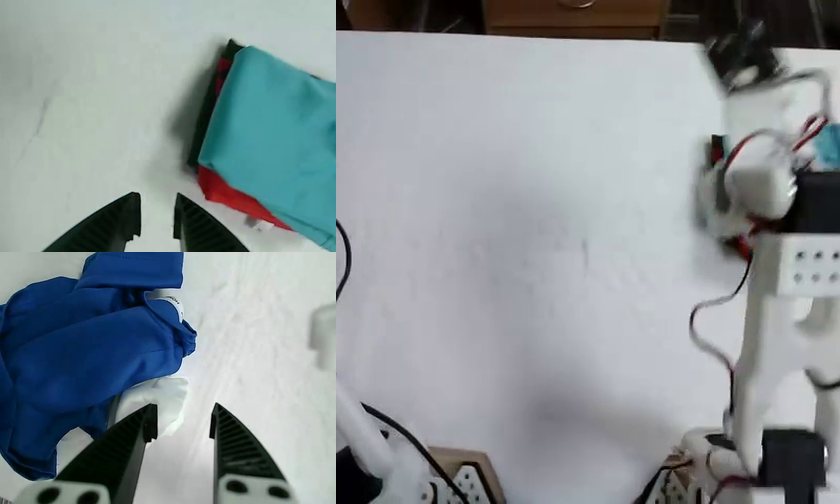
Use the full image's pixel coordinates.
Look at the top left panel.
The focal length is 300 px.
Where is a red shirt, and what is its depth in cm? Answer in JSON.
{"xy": [230, 190], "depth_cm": 26.7}
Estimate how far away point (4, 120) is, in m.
0.282
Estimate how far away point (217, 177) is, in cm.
26.5
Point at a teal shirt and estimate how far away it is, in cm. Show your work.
Position in the image: (282, 140)
Edge pixels: (263, 220), (318, 77)
Apparent size = sqrt((318 - 263)^2 + (220 - 77)^2) = 153 px
Real size: about 14.2 cm
Depth = focal length * real size / apparent size = 300 * 14.2 / 153 = 27.8 cm
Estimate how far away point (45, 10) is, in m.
0.292
